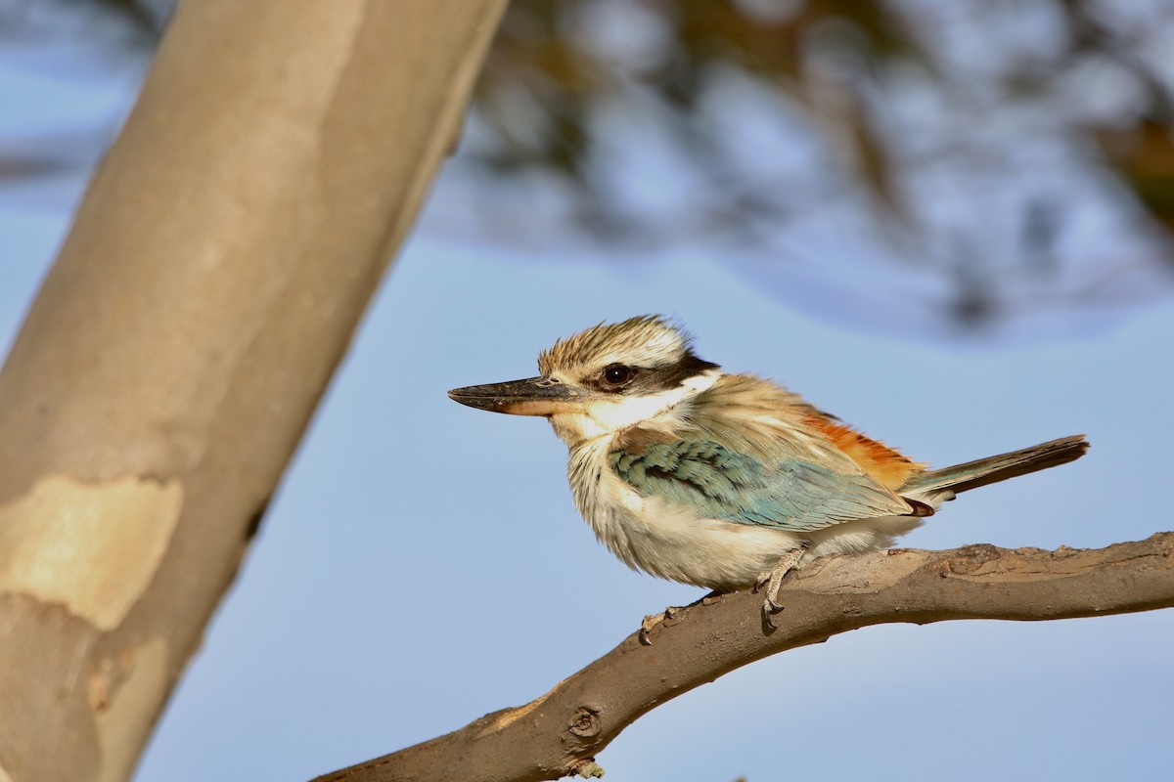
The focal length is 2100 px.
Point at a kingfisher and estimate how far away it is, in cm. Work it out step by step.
Location: (726, 460)
Edges: (448, 395), (1078, 456)
Size in the image = sqrt((1078 - 448)^2 + (456 - 395)^2) = 633 px
Physical size ≈ 19.3 cm
Distance = focal length * physical size / size in the image = 2100 * 19.3 / 633 = 64.0 cm
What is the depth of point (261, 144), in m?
0.451
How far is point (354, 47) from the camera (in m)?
0.455
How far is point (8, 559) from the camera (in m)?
0.439
